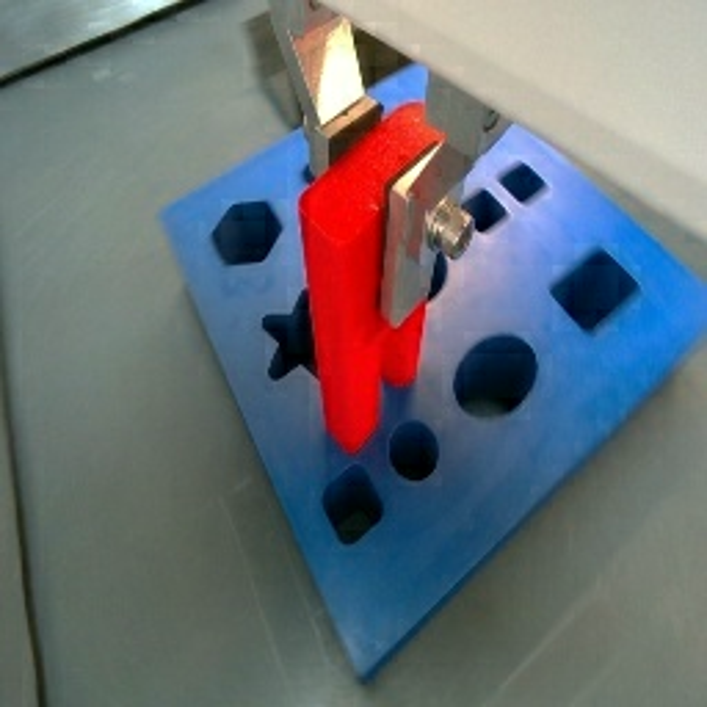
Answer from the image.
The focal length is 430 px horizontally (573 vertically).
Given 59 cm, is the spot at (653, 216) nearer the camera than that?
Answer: Yes
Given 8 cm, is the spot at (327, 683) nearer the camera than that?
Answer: No
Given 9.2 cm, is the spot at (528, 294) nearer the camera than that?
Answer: No
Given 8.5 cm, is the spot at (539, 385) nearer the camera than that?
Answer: No
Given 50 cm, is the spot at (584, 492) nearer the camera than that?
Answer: Yes
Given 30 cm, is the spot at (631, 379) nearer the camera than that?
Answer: Yes
